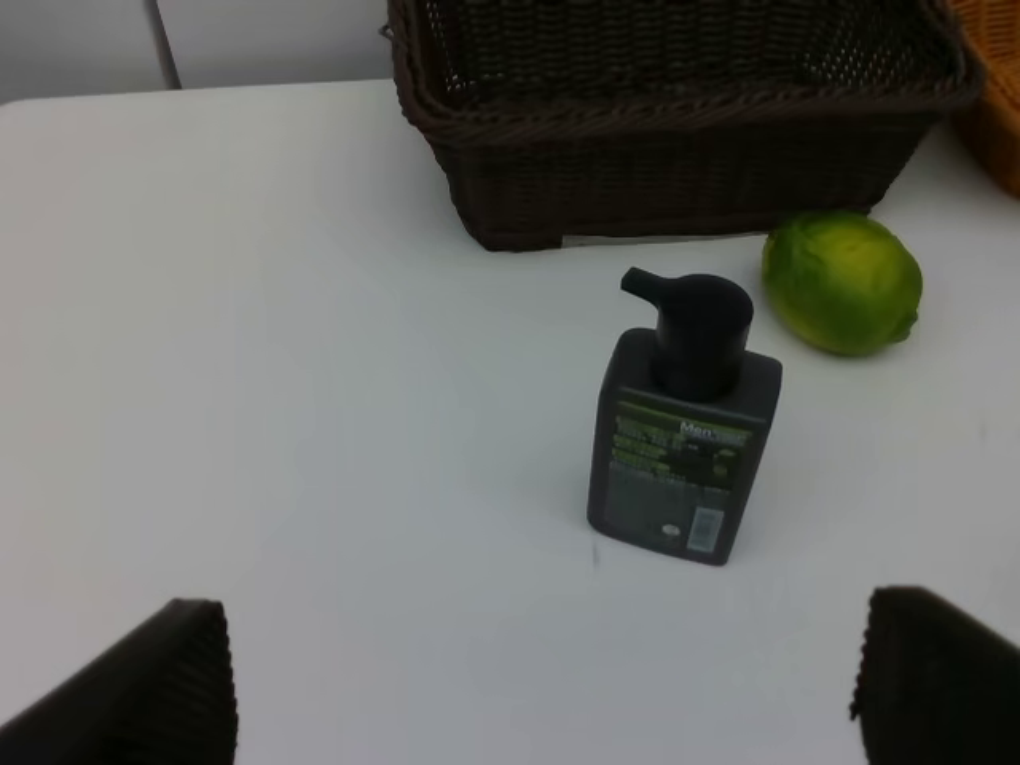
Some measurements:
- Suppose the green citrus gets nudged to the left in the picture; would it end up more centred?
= yes
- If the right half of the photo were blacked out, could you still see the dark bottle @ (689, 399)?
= no
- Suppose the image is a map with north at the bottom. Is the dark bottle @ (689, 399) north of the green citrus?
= yes
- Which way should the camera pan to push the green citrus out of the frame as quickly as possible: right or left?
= left
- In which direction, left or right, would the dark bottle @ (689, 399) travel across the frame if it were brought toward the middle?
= left
